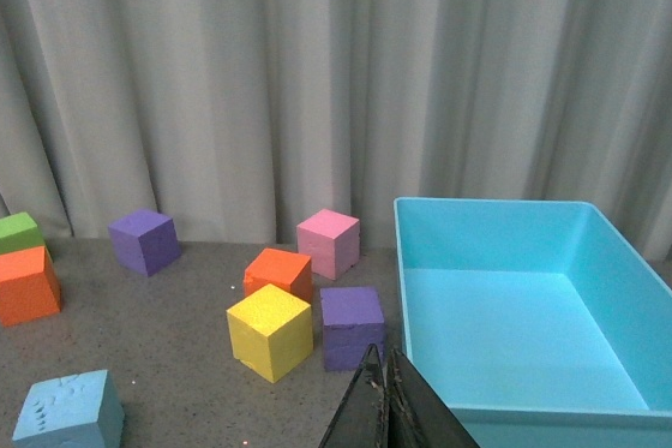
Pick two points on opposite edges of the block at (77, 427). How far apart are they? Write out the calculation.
Physical span: about 8.4 cm
Opposite edges: (12, 441), (123, 419)
Span in the image = sqrt((123 - 12)^2 + (441 - 419)^2) = 113 px
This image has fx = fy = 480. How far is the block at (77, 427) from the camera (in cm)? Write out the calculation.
Distance = focal length * physical span / span in the image = 480 * 8.4 / 113 = 35.7 cm
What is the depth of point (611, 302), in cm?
50.6
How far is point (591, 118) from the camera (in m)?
0.626
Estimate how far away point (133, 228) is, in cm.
62.0
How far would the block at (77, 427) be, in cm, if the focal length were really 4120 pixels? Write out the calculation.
Distance = focal length * physical span / span in the image = 4120 * 8.4 / 113 = 306.3 cm
